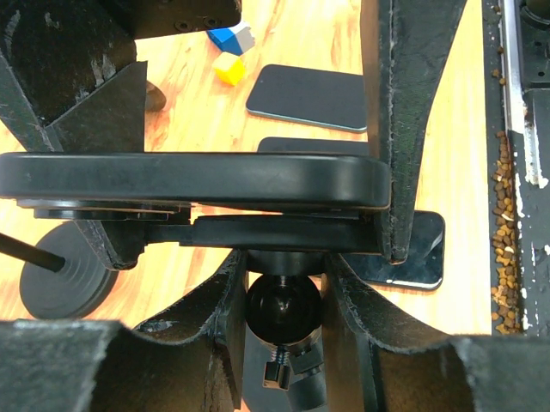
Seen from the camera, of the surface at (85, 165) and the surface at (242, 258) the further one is the surface at (242, 258).
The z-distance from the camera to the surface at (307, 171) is 2.9 inches.
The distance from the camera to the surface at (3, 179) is 3.2 inches.
